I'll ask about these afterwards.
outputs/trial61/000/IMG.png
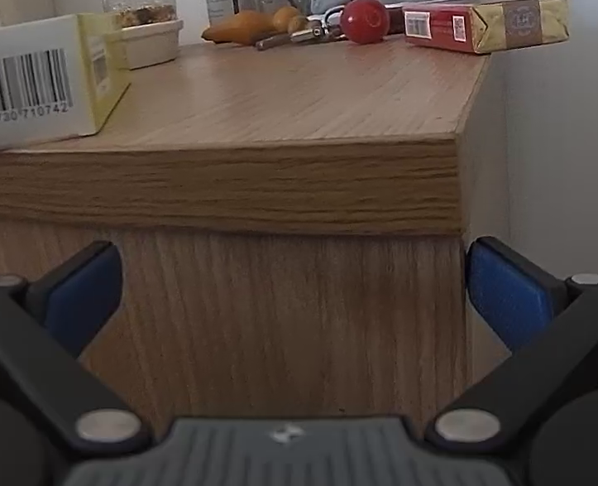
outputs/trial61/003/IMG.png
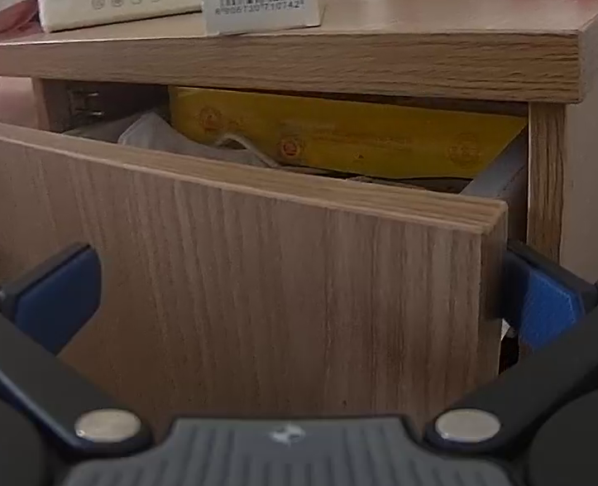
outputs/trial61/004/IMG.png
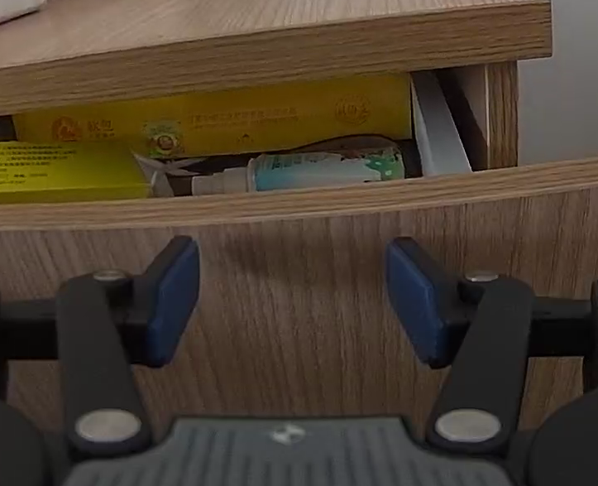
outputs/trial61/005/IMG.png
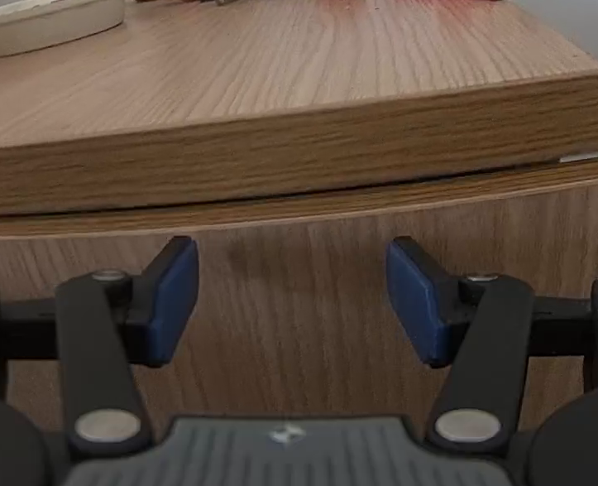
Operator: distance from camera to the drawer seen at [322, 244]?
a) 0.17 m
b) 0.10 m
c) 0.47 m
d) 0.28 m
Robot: a) 0.17 m
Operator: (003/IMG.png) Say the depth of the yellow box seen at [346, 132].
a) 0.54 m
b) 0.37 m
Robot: b) 0.37 m
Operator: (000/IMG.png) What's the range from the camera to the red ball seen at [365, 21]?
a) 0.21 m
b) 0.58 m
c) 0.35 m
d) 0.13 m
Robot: c) 0.35 m
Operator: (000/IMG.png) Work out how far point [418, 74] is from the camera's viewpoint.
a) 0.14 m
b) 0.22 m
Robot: b) 0.22 m
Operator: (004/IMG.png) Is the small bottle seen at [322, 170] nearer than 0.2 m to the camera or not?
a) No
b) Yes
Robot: a) No
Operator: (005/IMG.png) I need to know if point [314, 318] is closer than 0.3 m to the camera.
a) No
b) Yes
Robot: b) Yes
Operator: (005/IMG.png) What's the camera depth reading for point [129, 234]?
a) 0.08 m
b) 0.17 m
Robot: b) 0.17 m
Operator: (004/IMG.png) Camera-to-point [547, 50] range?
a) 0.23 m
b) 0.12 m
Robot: a) 0.23 m
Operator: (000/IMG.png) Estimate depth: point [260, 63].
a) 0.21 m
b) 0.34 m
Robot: b) 0.34 m
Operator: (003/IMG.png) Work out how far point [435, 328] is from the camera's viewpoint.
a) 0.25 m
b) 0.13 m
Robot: b) 0.13 m
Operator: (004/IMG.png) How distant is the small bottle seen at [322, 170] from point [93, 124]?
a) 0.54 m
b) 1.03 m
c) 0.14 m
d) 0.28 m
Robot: c) 0.14 m
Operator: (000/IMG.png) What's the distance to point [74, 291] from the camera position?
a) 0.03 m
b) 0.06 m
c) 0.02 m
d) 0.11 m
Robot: d) 0.11 m
